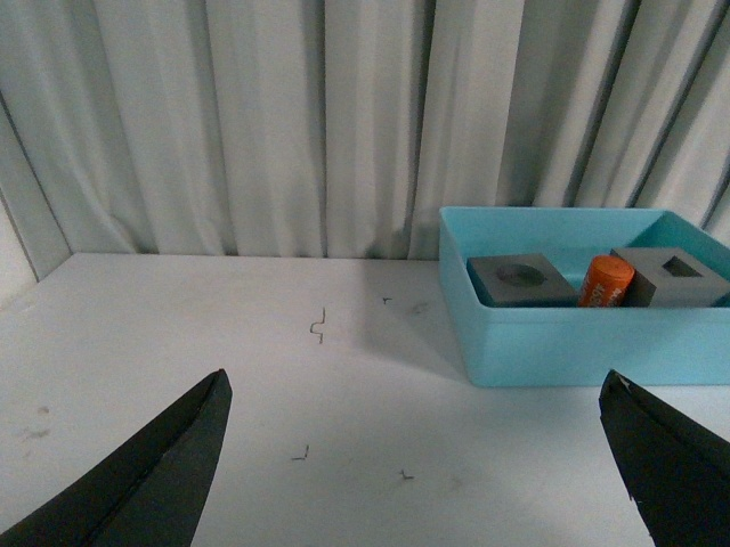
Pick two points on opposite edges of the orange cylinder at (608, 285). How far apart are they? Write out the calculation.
Actual size ≈ 4.3 cm
Edge pixels: (585, 276), (625, 292)
Apparent size = √((625 - 585)² + (292 - 276)²) = 43 px
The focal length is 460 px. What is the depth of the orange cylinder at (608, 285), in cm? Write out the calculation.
Distance from the camera = focal length · actual size / apparent size = 460 · 4.3 / 43 = 46.0 cm
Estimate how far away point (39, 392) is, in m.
0.451
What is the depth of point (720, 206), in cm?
63.5
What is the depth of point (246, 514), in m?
0.346
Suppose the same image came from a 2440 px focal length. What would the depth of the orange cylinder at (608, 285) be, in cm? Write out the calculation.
Distance from the camera = focal length · actual size / apparent size = 2440 · 4.3 / 43 = 244.0 cm
